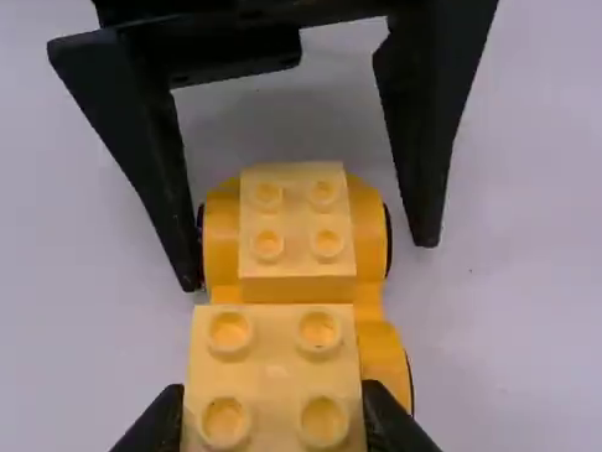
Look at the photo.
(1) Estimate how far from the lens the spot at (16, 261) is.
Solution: 6.7 inches
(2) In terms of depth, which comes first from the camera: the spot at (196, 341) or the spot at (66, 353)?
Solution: the spot at (196, 341)
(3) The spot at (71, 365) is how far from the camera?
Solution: 6.0 inches
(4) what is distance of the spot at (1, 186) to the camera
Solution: 7.3 inches
